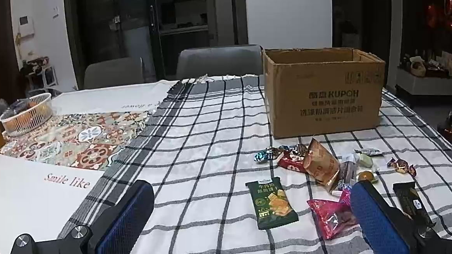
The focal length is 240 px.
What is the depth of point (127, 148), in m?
0.461
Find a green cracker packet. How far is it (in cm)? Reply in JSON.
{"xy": [273, 210], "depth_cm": 29.1}
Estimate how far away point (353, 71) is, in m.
0.413
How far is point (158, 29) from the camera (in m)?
1.659
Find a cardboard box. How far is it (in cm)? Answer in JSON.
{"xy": [318, 91], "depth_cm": 42.8}
